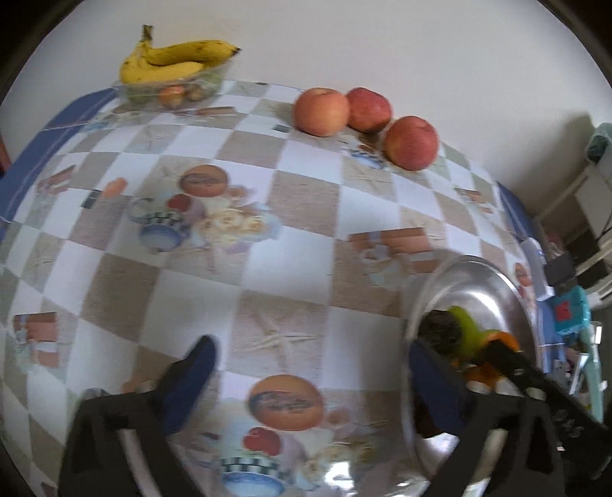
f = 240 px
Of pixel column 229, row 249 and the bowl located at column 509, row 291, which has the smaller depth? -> pixel column 229, row 249
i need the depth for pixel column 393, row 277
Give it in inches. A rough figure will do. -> 8in
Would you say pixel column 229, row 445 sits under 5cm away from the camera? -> no
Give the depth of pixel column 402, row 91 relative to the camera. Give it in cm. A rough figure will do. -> 31cm
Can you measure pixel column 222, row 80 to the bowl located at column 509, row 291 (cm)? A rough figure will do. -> 52cm
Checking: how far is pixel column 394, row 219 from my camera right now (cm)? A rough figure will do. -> 23cm
